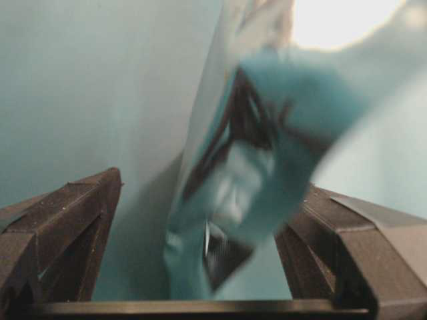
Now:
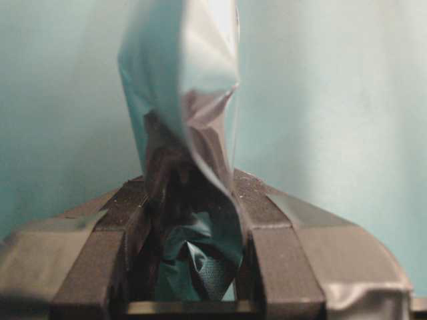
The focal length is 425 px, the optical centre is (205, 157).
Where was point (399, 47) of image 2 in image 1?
[386, 110]
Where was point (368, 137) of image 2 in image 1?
[356, 186]
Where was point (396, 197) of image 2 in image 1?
hidden
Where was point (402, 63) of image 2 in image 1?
[388, 124]
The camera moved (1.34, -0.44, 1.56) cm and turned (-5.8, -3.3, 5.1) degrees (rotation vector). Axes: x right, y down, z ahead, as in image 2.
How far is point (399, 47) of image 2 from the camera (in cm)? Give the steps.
Match in image 1: (386, 110)
Lens distortion: small
Corrected for the turn = (386, 110) rotated by (5.8, 3.3, -5.1) degrees = (412, 46)
Shift in x = 412 - 399 = 13 px
Pixels from centre = 412 - 205 = 207 px
Depth = (focal length * move right - pixels from centre * move ahead) / shift = (425 * 1.34 - 207 * 1.56) / 13 = (569.5 - 322.92) / 13 = 246.58 / 13 = 19.0 cm
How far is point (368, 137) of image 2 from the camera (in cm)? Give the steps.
Match in image 1: (356, 186)
Lens distortion: small
Corrected for the turn = (356, 186) rotated by (5.8, 3.3, -5.1) degrees = (384, 128)
Shift in x = 384 - 368 = 16 px
Pixels from centre = 384 - 205 = 179 px
Depth = (focal length * move right - pixels from centre * move ahead) / shift = (425 * 1.34 - 179 * 1.56) / 16 = (569.5 - 279.24) / 16 = 290.26 / 16 = 18.1 cm
